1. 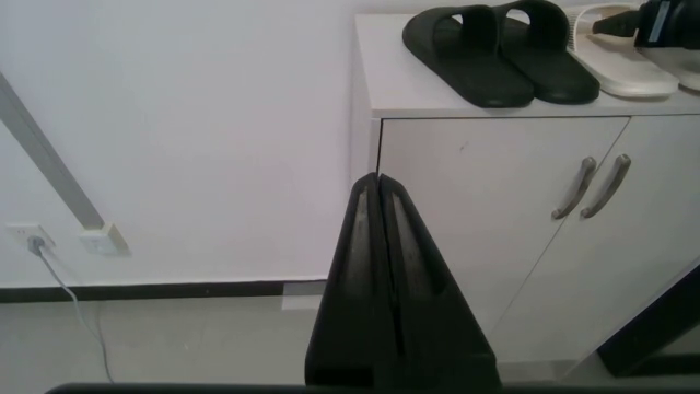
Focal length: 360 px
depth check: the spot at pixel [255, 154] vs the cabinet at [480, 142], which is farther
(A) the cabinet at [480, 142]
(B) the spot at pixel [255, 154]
(B) the spot at pixel [255, 154]
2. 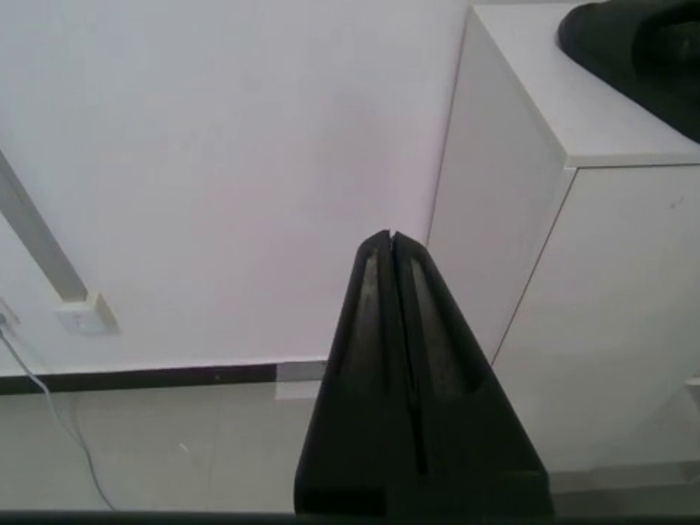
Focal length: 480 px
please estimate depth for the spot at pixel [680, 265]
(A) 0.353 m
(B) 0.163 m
(A) 0.353 m
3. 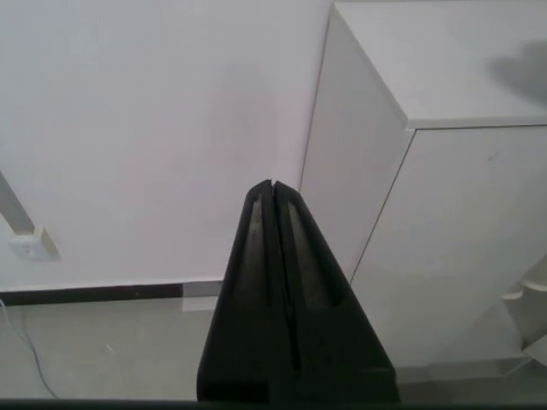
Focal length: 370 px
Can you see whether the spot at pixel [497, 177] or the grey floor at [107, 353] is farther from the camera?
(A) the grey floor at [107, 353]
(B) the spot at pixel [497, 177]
(A) the grey floor at [107, 353]
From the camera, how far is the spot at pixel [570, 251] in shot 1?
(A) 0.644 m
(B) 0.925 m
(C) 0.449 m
(C) 0.449 m
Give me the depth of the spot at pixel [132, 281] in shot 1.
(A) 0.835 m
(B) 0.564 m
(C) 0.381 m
(A) 0.835 m
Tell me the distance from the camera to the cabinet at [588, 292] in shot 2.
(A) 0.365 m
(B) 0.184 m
(A) 0.365 m
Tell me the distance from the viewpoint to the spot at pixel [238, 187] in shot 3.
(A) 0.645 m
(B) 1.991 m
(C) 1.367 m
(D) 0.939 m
(A) 0.645 m
